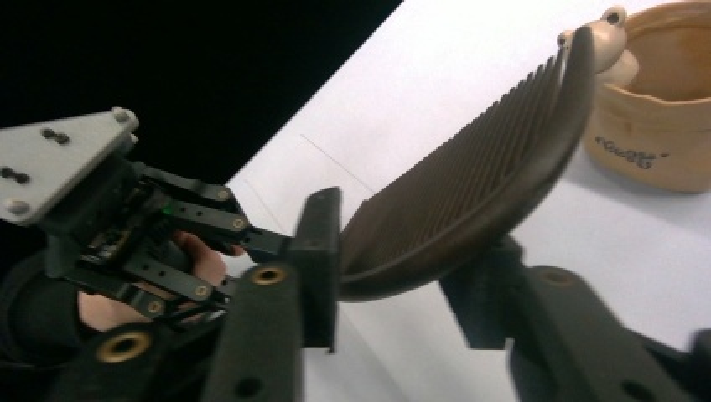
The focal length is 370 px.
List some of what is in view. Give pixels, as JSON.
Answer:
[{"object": "comb", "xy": [468, 193]}]

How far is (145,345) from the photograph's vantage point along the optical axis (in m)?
0.058

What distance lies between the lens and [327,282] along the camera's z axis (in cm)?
7.8

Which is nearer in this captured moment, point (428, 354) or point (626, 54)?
point (626, 54)

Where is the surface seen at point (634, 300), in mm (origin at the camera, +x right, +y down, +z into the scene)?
(153, 54, 197)

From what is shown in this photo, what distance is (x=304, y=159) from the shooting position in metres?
0.448

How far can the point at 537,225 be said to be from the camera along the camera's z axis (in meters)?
0.249

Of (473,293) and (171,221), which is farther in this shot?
(171,221)

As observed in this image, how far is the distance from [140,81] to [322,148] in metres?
0.505

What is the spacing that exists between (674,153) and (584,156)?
0.070 m

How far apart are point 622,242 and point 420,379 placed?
151 mm

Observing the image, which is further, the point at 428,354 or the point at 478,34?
the point at 478,34

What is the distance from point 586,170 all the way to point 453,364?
0.523 feet

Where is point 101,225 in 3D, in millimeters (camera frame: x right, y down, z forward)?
(-127, 12, 182)

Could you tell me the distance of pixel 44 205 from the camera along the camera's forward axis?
0.144 meters

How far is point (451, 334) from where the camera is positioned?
9.54 inches

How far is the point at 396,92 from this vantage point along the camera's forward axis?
418 millimetres

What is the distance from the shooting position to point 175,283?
0.581 feet
